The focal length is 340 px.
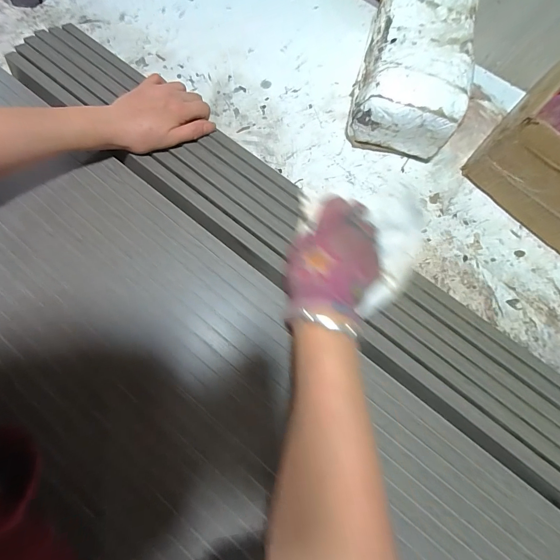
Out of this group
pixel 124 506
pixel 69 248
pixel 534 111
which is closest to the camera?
pixel 124 506

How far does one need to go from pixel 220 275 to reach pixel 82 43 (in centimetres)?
38.1

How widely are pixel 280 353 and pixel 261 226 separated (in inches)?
5.46

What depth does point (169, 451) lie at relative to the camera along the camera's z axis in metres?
0.32

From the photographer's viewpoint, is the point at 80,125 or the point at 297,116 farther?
the point at 297,116

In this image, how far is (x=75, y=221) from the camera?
0.34m

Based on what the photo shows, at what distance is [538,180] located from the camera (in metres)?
0.43

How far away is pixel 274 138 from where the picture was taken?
472 millimetres

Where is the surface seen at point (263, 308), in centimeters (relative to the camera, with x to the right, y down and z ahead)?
(-2.0, 2.8, 35.3)

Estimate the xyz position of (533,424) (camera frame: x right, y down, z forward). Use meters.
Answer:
(0.240, 0.136, 0.377)

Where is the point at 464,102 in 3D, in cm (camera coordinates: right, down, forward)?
(21.0, -20.7, 39.7)

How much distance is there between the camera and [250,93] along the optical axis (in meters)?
0.48

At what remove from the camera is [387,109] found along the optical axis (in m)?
0.40

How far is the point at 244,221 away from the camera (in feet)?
1.24

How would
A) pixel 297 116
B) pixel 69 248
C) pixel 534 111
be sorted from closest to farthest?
pixel 69 248 → pixel 534 111 → pixel 297 116

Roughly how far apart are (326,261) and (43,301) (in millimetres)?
284

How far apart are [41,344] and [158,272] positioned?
0.13 meters

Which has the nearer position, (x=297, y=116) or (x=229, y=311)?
(x=229, y=311)

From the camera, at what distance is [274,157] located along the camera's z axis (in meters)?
0.47

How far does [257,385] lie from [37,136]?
1.050 feet

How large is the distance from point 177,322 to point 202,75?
0.39 meters

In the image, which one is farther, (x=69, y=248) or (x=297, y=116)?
(x=297, y=116)

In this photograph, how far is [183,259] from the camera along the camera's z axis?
1.158 feet
